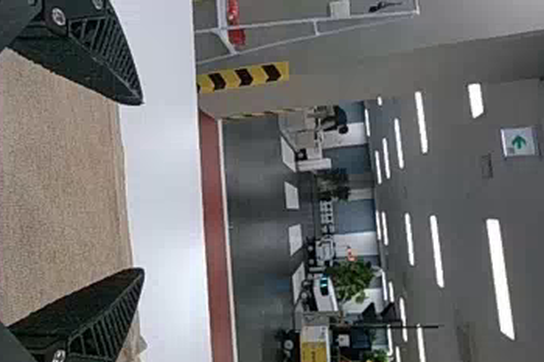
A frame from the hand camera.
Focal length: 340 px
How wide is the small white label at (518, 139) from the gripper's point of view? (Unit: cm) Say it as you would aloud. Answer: twenty-four centimetres
